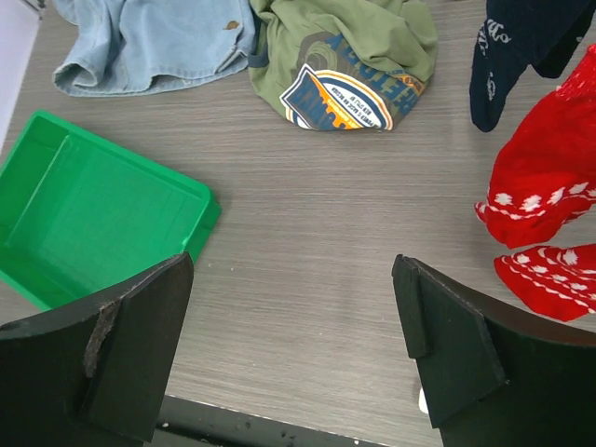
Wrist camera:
**Question:** The navy patterned sock seen at (x=507, y=56) from the green tray seen at (x=84, y=214), distance? Measure in centimeters. Tell me briefly.
**Answer:** Roughly 59.3 centimeters in a straight line.

**Question:** The surface at (x=526, y=408) from the surface at (x=367, y=53), distance? Measure in centimeters. Tell me briefly.
**Answer:** Roughly 41.8 centimeters in a straight line.

**Question:** The surface at (x=510, y=386) from the surface at (x=169, y=17), distance? Measure in centimeters. Tell me briefly.
**Answer:** Roughly 66.9 centimeters in a straight line.

**Question:** The surface at (x=387, y=329) from the surface at (x=411, y=327), distance? Measure in centimeters. Tell me briefly.
**Answer:** Roughly 30.0 centimeters in a straight line.

**Question:** How far does the camera sit from the surface at (x=387, y=329)? Measure in centimeters. Tell me briefly.
**Answer:** Looks like 41.9 centimeters.

**Question:** what depth is the surface at (x=510, y=386) at
Measure in centimeters. Tell me briefly.
**Answer:** 7.2 centimeters or so.

**Question:** quick q: the navy patterned sock seen at (x=507, y=56) under 39 centimeters from the cam? (yes/no)
**Answer:** yes

